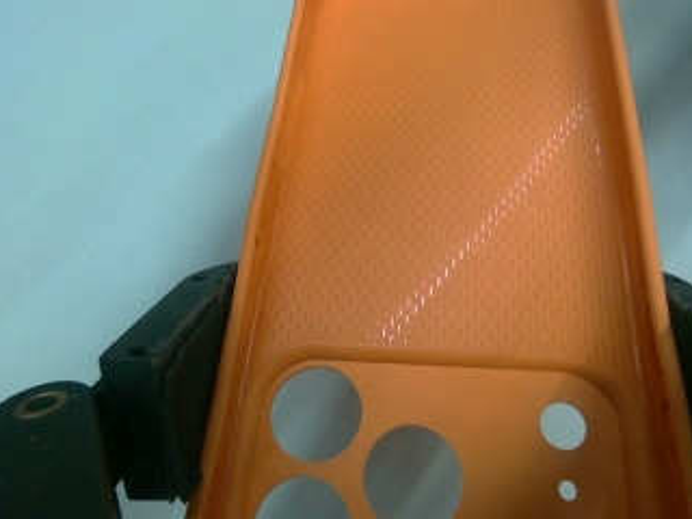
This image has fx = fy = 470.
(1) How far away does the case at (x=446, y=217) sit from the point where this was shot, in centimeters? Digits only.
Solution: 8.7
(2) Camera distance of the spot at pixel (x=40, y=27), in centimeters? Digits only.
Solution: 20.5
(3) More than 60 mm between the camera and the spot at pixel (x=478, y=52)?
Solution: yes
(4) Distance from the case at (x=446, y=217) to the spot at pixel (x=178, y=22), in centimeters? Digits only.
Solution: 17.1
